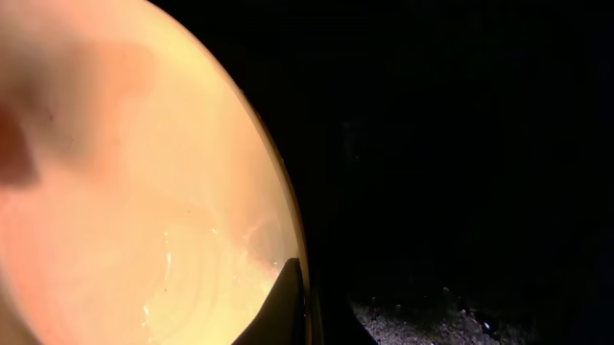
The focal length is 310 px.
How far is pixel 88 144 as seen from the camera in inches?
5.07

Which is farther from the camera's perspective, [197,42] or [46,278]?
[46,278]

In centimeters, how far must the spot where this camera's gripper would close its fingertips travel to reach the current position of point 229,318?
4.2

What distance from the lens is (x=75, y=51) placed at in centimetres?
12.1

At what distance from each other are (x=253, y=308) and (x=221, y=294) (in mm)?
15

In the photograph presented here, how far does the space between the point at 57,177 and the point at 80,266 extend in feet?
0.135

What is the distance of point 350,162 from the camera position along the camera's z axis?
0.304 ft

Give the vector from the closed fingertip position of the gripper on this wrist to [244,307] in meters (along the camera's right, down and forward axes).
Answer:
(-0.022, 0.015, 0.020)

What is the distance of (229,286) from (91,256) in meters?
0.069

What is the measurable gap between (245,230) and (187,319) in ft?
0.159

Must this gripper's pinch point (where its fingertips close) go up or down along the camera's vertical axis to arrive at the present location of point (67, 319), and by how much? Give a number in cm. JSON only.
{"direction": "down", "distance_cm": 3.4}

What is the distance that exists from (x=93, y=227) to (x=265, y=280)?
0.271 ft

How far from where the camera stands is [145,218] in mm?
126

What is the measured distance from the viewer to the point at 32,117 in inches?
5.28

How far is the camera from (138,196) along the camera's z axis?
0.125 metres

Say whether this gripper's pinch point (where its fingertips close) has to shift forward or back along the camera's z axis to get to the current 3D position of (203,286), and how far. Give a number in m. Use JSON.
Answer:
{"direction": "forward", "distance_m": 0.026}

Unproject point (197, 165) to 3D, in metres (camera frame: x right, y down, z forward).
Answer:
(-0.039, -0.002, 0.115)

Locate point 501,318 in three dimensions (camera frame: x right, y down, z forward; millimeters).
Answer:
(54, 40, 84)

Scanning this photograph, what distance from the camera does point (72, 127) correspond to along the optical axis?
0.130 m

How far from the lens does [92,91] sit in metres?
0.123

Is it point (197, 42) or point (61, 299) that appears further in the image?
point (61, 299)

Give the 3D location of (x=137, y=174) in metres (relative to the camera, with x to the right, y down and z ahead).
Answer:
(-0.067, 0.001, 0.124)

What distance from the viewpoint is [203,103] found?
0.109 metres

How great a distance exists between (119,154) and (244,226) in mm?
61
